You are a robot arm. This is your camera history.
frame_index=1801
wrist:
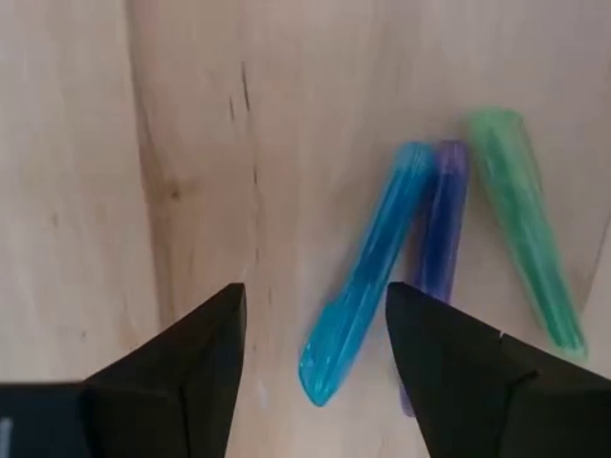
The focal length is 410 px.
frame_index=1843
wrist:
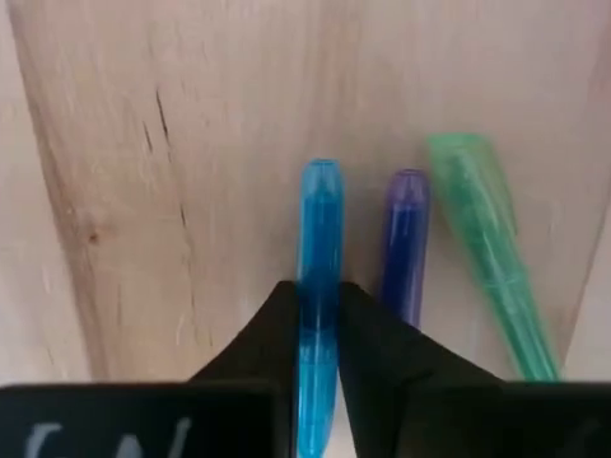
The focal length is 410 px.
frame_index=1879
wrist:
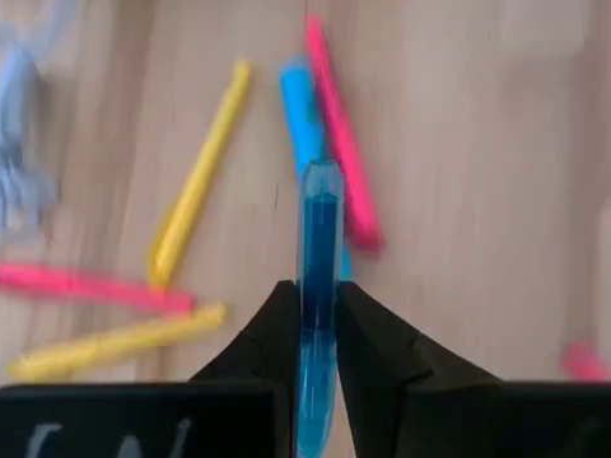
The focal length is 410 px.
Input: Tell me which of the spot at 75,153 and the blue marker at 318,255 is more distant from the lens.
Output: spot at 75,153
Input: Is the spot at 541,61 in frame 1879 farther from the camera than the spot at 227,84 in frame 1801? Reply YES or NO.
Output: YES
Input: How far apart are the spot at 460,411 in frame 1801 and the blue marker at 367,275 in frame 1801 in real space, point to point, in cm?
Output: 5.5
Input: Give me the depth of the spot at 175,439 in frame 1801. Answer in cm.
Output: 5.4
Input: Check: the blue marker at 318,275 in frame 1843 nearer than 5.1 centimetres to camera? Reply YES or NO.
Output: NO
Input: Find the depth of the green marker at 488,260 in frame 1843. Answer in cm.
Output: 9.8
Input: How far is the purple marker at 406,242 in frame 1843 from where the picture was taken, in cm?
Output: 9.5
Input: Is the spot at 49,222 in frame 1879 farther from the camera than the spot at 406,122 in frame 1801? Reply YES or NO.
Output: YES
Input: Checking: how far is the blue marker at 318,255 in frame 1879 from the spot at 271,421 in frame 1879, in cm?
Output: 6.0
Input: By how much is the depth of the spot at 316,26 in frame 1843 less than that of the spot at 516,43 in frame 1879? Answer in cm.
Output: 13.7
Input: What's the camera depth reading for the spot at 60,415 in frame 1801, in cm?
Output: 3.3
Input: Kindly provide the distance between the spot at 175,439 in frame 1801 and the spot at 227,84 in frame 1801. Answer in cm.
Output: 8.9
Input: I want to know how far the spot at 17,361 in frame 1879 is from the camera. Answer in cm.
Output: 23.6
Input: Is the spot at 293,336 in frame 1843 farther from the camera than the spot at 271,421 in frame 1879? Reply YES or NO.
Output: YES
